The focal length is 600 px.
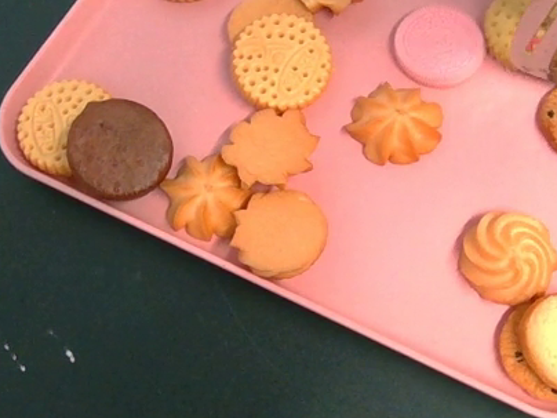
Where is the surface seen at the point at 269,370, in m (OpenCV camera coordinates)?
(-0.003, 0.068, 0.250)

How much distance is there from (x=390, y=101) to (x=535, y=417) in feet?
0.498

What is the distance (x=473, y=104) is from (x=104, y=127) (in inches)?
6.67

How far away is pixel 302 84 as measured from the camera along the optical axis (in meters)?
0.283

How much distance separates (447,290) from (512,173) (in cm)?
6.4

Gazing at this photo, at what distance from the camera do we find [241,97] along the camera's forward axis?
0.298 meters

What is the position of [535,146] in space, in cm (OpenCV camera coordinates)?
(12.0, -2.9, 27.1)

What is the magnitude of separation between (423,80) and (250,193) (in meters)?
0.101

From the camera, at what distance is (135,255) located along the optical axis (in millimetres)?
276

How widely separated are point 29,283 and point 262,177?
115 mm

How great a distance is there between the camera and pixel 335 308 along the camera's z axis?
25.3 cm

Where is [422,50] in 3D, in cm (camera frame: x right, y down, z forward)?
(7.1, -7.8, 29.3)

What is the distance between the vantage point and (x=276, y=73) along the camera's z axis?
0.287 metres

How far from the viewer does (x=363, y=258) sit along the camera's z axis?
10.26 inches

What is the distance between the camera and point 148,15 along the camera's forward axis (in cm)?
32.3

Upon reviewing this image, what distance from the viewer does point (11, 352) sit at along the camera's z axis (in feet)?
0.872

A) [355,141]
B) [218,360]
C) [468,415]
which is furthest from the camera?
[355,141]

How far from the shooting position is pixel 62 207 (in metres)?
0.289

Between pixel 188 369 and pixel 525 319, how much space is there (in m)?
0.141

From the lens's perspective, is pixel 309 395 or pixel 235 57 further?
pixel 235 57

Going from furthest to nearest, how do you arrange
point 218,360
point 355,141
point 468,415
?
point 355,141, point 218,360, point 468,415

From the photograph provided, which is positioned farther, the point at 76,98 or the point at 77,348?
the point at 76,98

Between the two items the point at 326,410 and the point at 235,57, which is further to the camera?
the point at 235,57
